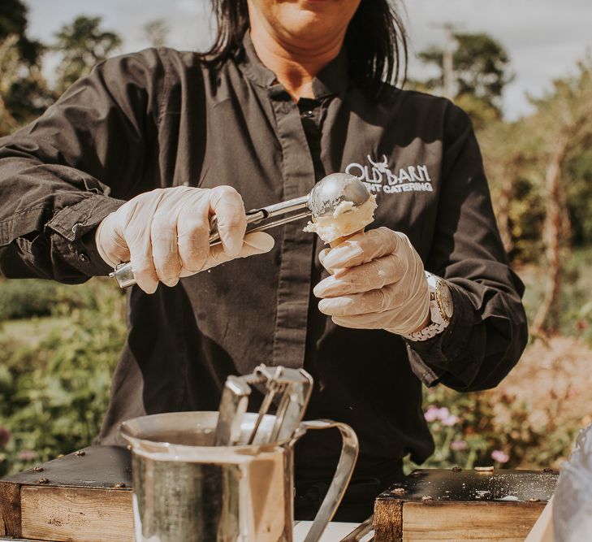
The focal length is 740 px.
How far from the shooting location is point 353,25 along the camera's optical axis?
193 centimetres

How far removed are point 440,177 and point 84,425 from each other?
2.29 meters

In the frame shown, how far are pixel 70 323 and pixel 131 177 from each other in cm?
242

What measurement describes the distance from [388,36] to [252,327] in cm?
88

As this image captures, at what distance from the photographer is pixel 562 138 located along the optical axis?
8.54m

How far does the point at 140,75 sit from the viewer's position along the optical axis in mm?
1675

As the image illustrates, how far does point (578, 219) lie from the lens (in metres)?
13.9

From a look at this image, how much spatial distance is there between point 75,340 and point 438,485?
2.86m

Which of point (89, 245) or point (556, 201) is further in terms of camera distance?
point (556, 201)

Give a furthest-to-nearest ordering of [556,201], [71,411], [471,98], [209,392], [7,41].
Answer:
[471,98], [556,201], [7,41], [71,411], [209,392]

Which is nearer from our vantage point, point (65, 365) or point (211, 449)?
point (211, 449)

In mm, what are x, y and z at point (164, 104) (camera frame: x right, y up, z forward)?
(-293, 371, 1658)

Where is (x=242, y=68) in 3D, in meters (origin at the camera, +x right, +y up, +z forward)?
(-0.13, 0.48, 1.75)

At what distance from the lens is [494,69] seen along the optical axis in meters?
43.4

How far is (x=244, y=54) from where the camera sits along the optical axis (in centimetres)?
178

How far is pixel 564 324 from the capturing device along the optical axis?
8547 mm

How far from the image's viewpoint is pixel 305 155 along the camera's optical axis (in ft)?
5.32

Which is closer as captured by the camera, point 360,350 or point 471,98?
point 360,350

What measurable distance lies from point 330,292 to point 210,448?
54 centimetres

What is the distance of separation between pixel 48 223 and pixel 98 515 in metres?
0.51

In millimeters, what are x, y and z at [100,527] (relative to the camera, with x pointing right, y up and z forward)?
(-298, -391, 1133)

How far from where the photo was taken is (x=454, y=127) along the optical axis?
5.95ft

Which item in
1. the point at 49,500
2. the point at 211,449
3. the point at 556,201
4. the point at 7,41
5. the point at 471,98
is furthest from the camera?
the point at 471,98
